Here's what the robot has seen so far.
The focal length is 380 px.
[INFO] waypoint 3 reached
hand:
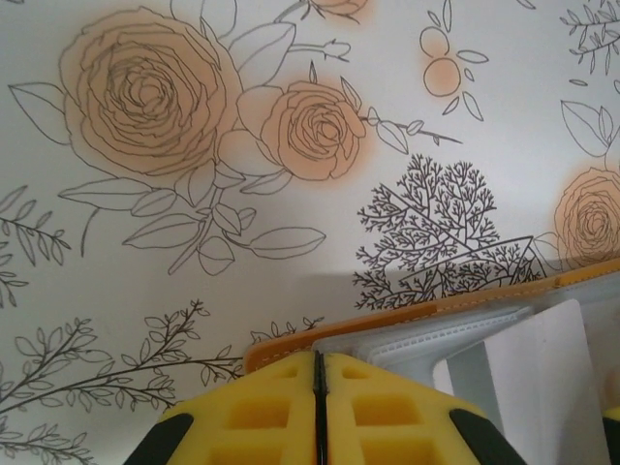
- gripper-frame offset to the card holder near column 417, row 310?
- It needs 1.1 in to the right, 0.1 in up and 0.9 in forward.
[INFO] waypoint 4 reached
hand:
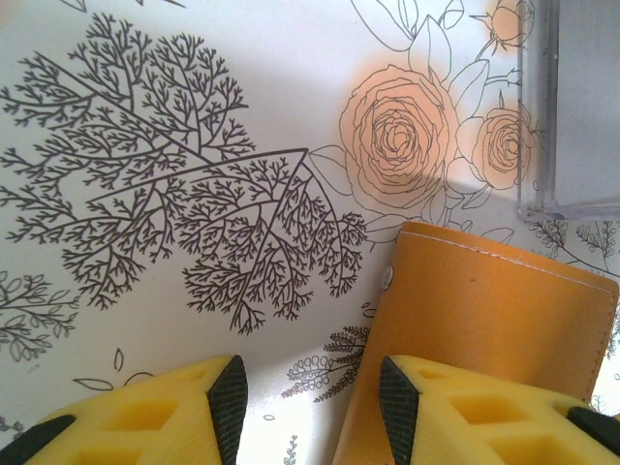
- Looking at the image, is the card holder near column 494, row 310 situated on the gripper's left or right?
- I'm going with right.
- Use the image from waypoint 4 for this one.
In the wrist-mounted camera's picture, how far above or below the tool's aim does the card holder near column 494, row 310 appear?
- A correction of 0.6 in up.
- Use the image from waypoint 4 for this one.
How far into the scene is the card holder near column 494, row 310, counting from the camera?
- I'd say 3.5 in.
